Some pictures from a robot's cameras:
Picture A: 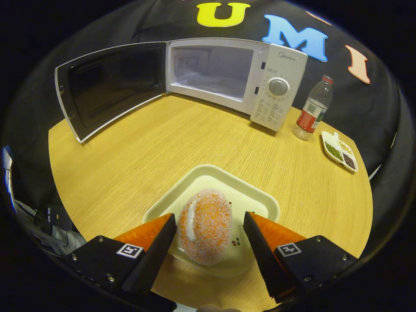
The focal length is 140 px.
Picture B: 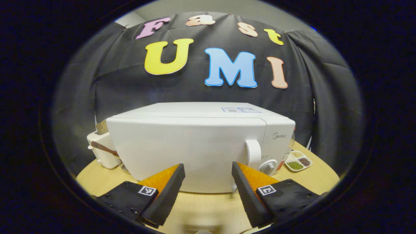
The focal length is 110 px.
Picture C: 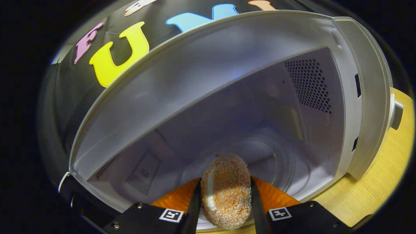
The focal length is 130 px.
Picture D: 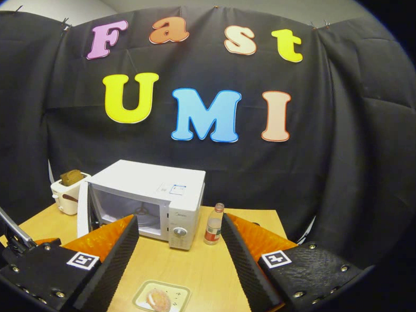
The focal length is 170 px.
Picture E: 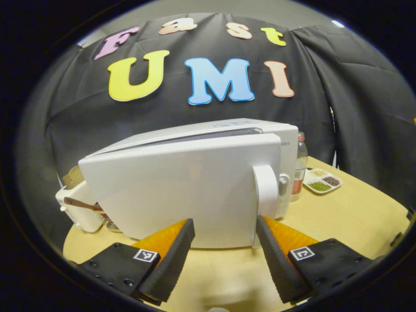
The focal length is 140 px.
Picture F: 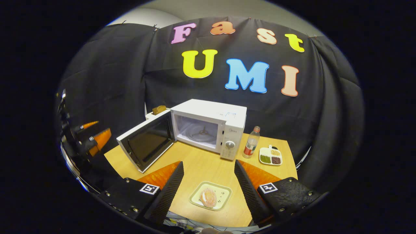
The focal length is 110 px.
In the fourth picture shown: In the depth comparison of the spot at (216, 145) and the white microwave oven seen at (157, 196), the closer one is the white microwave oven seen at (157, 196).
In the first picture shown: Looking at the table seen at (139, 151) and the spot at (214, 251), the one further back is the table seen at (139, 151).
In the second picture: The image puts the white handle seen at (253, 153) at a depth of 14.3 centimeters.
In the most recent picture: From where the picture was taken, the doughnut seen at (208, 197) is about 30.6 centimeters away.
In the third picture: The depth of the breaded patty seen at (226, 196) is 9.4 centimeters.
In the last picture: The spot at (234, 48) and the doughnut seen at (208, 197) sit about 109.2 centimeters from each other.
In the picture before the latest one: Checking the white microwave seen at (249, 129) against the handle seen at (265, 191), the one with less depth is the handle.
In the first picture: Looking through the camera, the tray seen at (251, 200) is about 20.0 centimeters away.
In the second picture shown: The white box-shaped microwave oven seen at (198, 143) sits 16.9 centimeters from the camera.
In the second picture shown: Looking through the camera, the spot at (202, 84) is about 59.3 centimeters away.
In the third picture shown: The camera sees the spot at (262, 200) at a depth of 7.3 centimeters.
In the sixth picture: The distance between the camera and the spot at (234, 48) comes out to 65.7 centimeters.
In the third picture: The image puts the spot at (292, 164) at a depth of 14.6 centimeters.
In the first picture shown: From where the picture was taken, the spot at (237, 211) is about 18.6 centimeters away.
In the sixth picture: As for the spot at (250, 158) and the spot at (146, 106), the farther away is the spot at (146, 106).
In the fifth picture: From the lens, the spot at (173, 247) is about 8.3 centimeters away.
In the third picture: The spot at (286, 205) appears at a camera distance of 5.8 centimeters.
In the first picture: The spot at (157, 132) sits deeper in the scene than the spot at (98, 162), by 7.6 centimeters.
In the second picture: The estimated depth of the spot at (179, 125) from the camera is 16.0 centimeters.
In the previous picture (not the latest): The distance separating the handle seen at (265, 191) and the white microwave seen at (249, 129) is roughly 12.9 centimeters.
